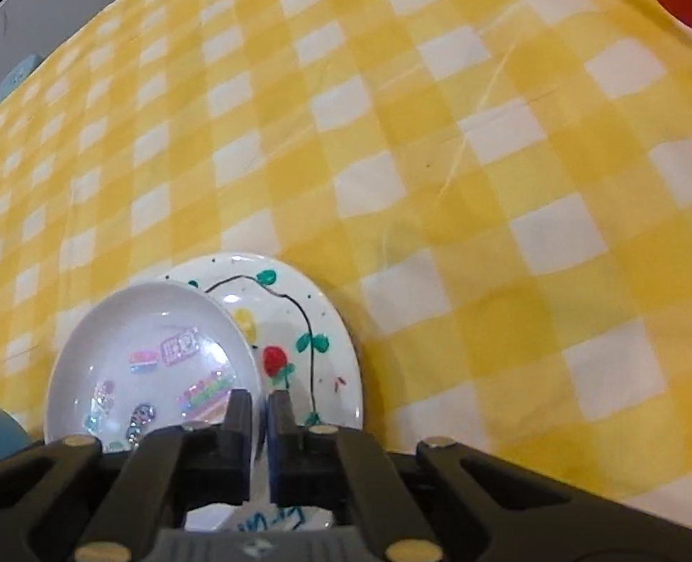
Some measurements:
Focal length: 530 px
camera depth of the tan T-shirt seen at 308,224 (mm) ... not in view
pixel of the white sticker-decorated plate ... 154,358
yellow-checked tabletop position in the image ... 410,118
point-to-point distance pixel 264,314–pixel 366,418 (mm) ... 58
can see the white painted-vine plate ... yep
